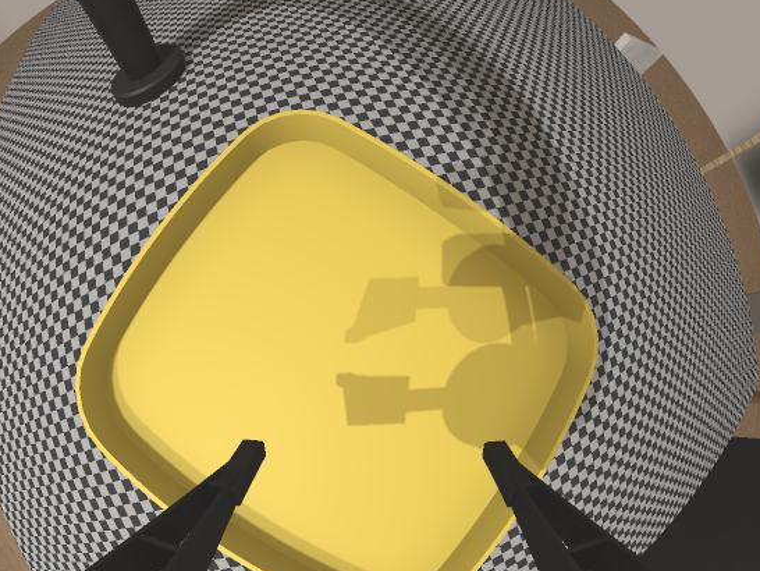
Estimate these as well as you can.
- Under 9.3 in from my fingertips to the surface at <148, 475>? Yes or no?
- Yes.
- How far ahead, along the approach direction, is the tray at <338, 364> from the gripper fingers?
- Around 4.1 in to go.
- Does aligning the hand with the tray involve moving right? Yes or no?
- No.
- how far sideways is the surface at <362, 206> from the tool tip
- I'd say 0.4 in left.
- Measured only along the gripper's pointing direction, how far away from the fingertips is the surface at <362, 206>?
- About 5.7 in.
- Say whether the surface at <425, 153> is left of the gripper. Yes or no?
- No.
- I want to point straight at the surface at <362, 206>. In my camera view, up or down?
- Go up.
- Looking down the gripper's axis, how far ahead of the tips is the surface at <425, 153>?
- That'd be 6.8 in.
